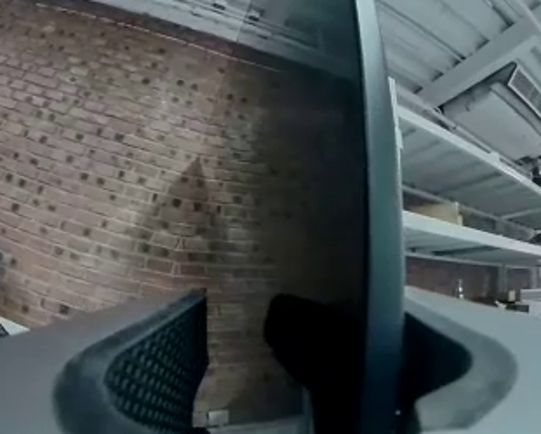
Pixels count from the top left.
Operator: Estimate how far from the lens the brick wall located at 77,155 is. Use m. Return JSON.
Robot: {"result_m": 1.09}
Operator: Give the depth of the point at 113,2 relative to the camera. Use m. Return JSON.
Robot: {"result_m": 1.19}
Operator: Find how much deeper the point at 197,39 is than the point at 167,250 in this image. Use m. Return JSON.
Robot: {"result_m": 0.18}
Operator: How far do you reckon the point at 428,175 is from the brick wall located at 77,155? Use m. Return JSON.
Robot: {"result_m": 1.89}
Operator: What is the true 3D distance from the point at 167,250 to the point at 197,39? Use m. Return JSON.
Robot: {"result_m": 1.25}
